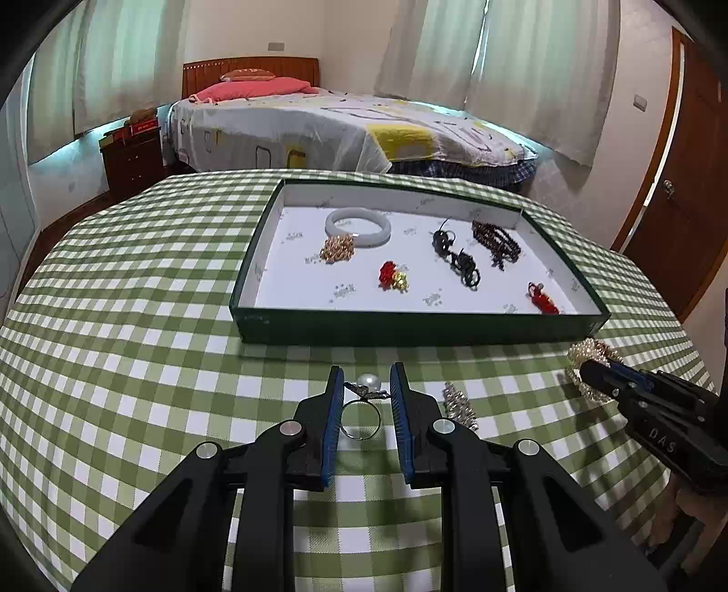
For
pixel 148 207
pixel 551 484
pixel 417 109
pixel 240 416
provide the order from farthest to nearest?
pixel 417 109 → pixel 148 207 → pixel 240 416 → pixel 551 484

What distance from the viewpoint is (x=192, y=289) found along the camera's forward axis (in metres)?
0.198

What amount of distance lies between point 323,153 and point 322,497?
63.9 centimetres

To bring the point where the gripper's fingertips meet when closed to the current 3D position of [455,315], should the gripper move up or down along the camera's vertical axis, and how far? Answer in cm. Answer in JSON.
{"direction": "up", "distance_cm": 2.8}

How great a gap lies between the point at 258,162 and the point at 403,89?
5.001 feet

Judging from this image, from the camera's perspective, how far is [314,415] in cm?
8.1

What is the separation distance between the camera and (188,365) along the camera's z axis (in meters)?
0.151

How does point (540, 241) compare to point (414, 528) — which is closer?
point (414, 528)

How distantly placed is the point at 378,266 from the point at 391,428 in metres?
0.144

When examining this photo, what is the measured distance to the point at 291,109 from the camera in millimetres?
581

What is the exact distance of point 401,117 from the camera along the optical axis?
2.375 ft

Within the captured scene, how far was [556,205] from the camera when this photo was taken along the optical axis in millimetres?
1388

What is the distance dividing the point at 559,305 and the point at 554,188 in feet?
5.337

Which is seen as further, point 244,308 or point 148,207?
point 148,207

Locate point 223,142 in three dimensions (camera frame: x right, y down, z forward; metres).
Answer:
(-0.577, -0.646, 0.863)

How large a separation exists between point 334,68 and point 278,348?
2.880m

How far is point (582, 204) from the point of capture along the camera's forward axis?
125.8cm

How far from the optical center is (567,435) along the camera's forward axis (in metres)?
0.147

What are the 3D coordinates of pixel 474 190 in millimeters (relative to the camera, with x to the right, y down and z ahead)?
(215, -232, 504)

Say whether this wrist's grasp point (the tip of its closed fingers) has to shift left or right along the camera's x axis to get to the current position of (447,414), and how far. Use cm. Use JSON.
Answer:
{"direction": "right", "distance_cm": 4.8}

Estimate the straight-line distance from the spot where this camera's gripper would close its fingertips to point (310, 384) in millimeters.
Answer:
46

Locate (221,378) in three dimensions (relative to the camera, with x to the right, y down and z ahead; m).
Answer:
(-0.090, 0.045, 0.150)

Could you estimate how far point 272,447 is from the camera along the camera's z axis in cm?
6.4

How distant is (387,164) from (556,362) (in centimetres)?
46.6

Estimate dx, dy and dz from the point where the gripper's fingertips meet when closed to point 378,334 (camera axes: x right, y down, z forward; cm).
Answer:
(0.7, -1.6, 4.4)

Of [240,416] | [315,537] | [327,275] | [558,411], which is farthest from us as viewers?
[327,275]

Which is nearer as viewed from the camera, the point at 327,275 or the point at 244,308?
the point at 244,308
